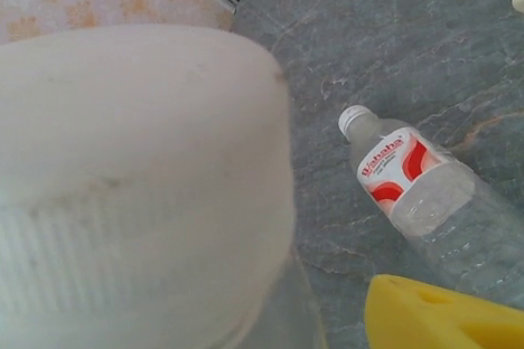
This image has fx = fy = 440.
(1) Between saying the small bottle near (484, 251) is on the photo's right and saying it is on the photo's left, which is the mistake, the first or the second?
Solution: The second
(2) Moving sideways at a steady speed, the small bottle near (484, 251) would exit the picture slowest by heading which way, left or right?
Solution: Left
